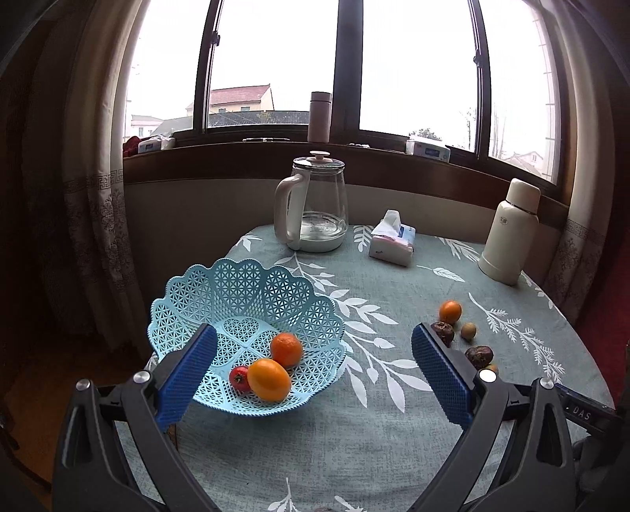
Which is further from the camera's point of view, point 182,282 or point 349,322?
point 349,322

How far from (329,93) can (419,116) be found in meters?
0.360

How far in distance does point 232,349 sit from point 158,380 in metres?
0.211

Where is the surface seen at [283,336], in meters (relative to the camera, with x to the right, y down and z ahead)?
(-0.033, 0.087, 0.257)

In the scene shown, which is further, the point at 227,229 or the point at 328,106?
the point at 227,229

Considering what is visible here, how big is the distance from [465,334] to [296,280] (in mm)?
270

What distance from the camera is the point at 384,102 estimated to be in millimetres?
705

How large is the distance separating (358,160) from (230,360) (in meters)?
0.617

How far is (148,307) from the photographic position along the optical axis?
963 mm

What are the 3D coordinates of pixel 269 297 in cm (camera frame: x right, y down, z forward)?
(-6.0, 5.5, 33.3)

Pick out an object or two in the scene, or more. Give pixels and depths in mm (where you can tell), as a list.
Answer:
- pale blue lattice basket (205, 291): 298 mm
- glass kettle (315, 205)
- cream flask (512, 232): 412 mm
- tissue pack (393, 240): 486 mm

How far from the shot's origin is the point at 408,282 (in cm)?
42.6

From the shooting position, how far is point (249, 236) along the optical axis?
0.564 meters

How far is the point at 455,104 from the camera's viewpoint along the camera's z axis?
664 millimetres

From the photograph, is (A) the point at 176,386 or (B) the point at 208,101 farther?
(B) the point at 208,101

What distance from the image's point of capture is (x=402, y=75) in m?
0.647

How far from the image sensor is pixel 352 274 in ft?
1.438

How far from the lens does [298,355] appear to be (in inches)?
9.89
